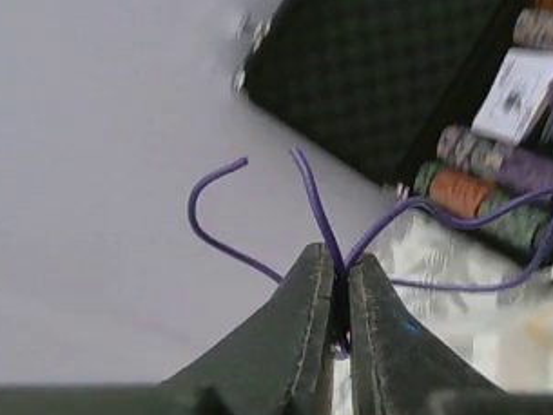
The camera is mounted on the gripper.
Operator: Which is nearer to the camera, would you say: point (397, 390) or point (211, 164)?
Options: point (211, 164) | point (397, 390)
Robot: point (397, 390)
Operator: Is it the case that point (368, 200) lies farther from the camera than point (138, 42)?
Options: No | Yes
Robot: Yes
Operator: Tell me the distance from the camera to point (252, 305).
Options: 273.0 cm | 143.0 cm | 521.4 cm | 74.9 cm
Robot: 74.9 cm
Operator: Tell me the distance from the camera to point (363, 46).
Options: 69.6 cm | 113.7 cm
Robot: 69.6 cm
Operator: Can you tell how far point (320, 111) is from the camera?
Options: 102.6 cm | 151.0 cm | 69.8 cm
Robot: 69.8 cm
Operator: Straight-line distance, point (211, 164) to point (397, 390)?
Options: 26.1 cm | 16.9 cm | 62.3 cm | 40.3 cm
Robot: 62.3 cm
Operator: Give the 3D distance separating point (320, 111) and point (368, 200).
Options: 13.5 cm | 9.6 cm | 26.5 cm | 18.9 cm
Robot: 13.5 cm
